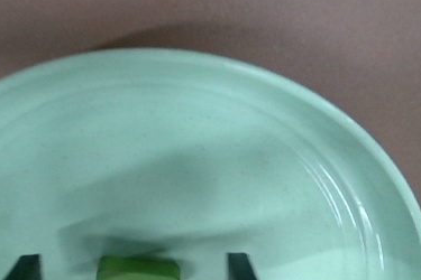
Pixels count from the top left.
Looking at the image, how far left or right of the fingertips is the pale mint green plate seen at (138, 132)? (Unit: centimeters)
Right by 0.3 cm.
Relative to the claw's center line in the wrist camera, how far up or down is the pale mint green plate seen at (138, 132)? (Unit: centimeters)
Up by 5.4 cm.
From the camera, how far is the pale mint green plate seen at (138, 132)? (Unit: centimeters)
15.1 cm.
